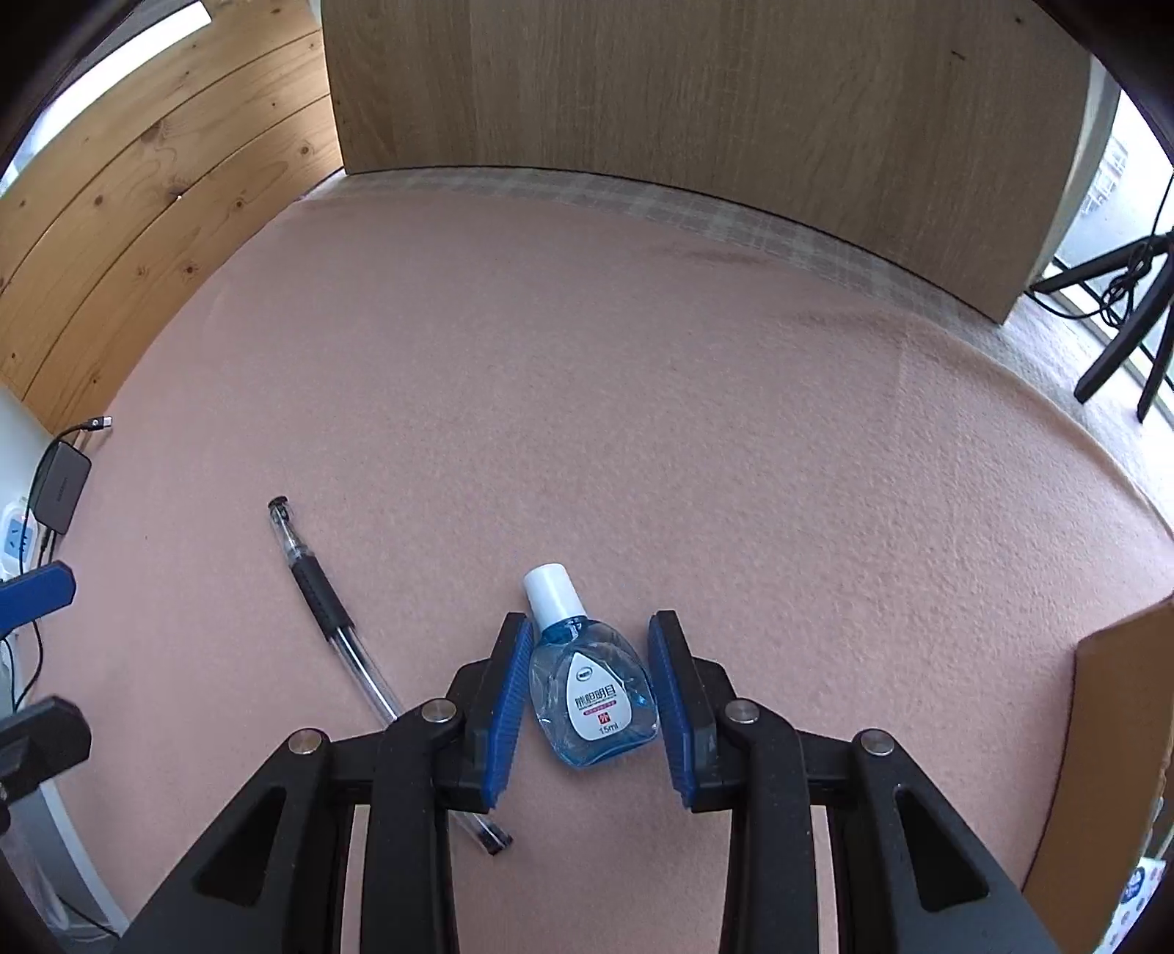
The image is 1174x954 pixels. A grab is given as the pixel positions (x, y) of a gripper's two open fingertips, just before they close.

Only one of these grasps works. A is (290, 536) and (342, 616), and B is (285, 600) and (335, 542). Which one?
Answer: B

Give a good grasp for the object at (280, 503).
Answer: [[281, 600], [342, 541]]

